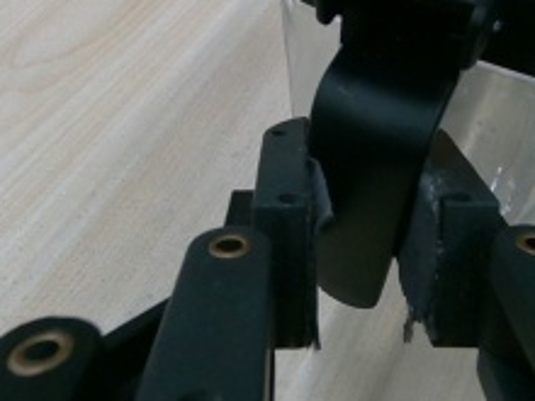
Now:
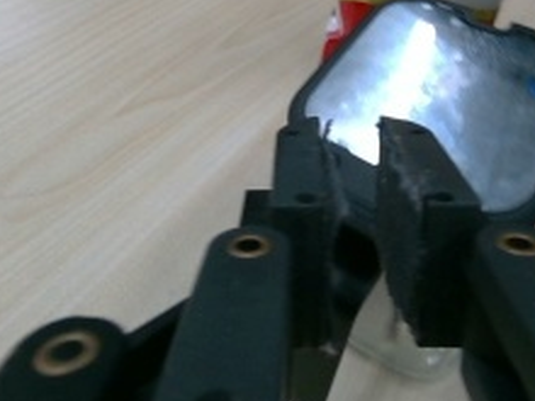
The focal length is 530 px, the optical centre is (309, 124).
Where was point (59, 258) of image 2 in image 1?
[93, 129]
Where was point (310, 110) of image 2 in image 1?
moved
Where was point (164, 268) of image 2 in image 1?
[222, 127]
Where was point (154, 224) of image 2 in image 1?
[201, 78]
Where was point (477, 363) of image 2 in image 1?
on the gripper
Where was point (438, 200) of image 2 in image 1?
on the gripper
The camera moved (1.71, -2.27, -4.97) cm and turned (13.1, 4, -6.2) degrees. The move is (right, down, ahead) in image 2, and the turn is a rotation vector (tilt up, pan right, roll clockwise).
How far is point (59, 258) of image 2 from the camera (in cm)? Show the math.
Match in image 1: (93, 129)
Lens distortion: small
Corrected for the turn = (93, 129) rotated by (-13.1, -4, 6.2) degrees = (37, 227)
Parallax in y = 227 - 258 = -31 px
Pixels from centre = 227 - 124 = 103 px
Depth = (focal length × move down - pixels from centre × move ahead) / parallax = (530 × (-2.27) - 103 × (-4.97)) / (-31) = (-1203.1 - (-511.91)) / (-31) = -691.19 / (-31) = 22.3 cm
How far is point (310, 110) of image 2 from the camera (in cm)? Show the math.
Match in image 1: it moved, so can't triangulate
Depth by eye ≈ 13.8 cm
